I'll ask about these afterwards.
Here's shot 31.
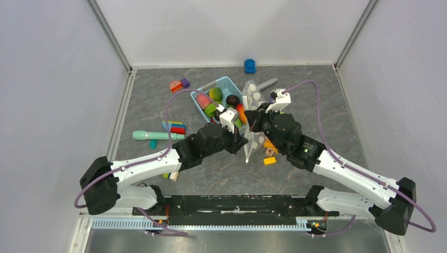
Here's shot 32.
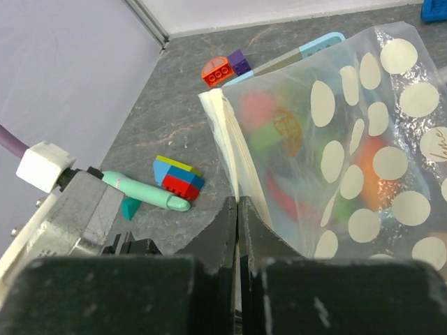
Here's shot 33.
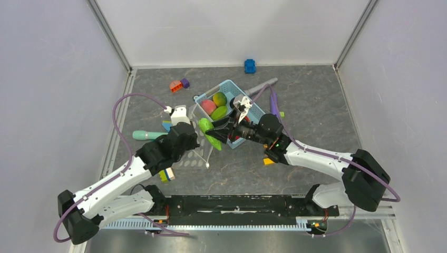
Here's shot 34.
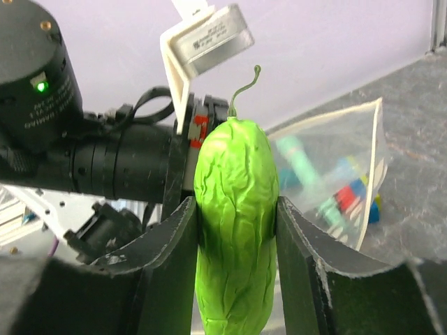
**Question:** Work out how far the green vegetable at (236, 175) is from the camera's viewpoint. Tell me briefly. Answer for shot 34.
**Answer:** Somewhere near 12.5 centimeters.

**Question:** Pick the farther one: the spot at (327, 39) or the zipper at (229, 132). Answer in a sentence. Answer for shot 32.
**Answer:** The spot at (327, 39) sits farther back.

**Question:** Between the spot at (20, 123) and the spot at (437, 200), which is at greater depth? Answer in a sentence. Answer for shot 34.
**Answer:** It's the spot at (437, 200).

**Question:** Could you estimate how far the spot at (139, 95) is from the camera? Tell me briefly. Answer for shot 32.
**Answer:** Somewhere near 78.1 centimeters.

